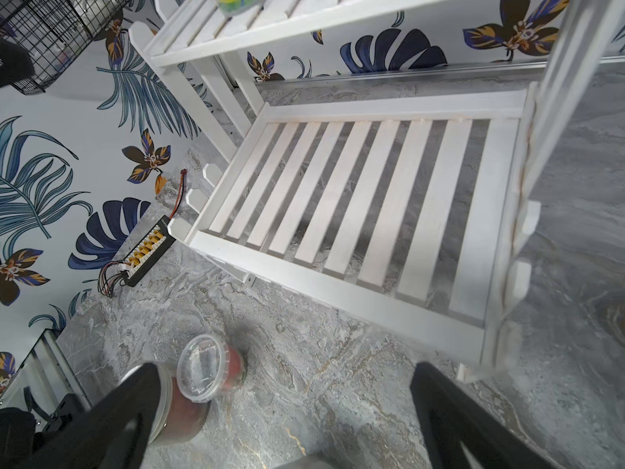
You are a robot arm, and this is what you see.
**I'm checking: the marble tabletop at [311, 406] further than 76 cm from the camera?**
no

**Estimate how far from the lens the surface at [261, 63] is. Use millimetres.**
~646 mm

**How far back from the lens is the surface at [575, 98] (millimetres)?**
~135 mm

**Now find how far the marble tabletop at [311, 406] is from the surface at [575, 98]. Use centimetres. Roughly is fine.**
~32 cm

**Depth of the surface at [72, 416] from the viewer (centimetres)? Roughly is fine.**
~38 cm

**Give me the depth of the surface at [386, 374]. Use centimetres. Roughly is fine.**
~30 cm

